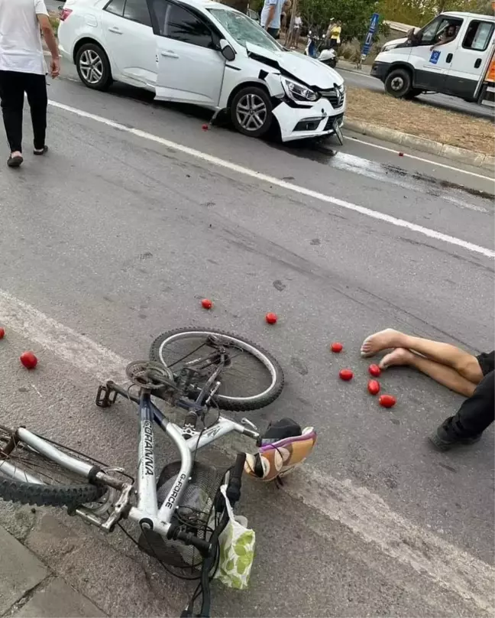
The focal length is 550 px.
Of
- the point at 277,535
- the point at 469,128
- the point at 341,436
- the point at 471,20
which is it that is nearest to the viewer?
the point at 277,535

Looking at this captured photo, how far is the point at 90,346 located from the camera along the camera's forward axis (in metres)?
3.49

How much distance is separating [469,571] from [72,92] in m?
9.60

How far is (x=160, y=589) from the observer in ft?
7.12

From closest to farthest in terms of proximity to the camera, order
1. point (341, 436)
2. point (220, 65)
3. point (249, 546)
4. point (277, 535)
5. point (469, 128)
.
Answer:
point (249, 546) → point (277, 535) → point (341, 436) → point (220, 65) → point (469, 128)

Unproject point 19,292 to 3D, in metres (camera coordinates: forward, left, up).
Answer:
(3.88, 1.62, 0.12)

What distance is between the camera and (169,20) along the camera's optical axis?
9.02 meters

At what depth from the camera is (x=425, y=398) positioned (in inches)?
142

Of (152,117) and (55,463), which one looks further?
(152,117)

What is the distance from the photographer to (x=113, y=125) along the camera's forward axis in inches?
321

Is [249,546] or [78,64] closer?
[249,546]

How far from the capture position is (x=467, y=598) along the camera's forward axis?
7.75 ft

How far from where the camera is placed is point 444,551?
100 inches

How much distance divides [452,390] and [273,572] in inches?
76.9

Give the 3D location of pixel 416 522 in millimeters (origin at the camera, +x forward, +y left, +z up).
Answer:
(2666, -825, -1041)

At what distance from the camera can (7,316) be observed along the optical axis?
11.8 feet

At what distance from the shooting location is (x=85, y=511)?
2.03 m

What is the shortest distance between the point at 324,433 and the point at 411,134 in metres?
9.06

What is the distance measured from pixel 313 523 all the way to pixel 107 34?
942cm

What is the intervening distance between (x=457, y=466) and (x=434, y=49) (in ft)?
49.0

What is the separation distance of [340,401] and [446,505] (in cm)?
87

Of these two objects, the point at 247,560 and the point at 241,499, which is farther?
the point at 241,499

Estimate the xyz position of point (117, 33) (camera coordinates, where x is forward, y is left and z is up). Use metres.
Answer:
(9.37, 2.23, 4.72)
